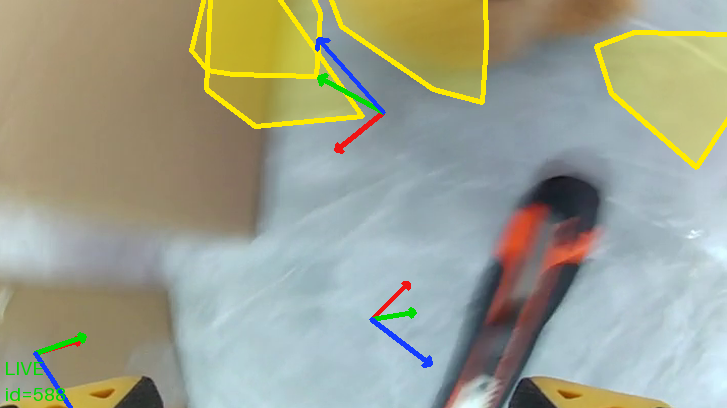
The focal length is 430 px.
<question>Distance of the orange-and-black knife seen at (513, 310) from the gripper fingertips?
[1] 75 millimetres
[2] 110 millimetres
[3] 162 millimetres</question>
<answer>[2] 110 millimetres</answer>
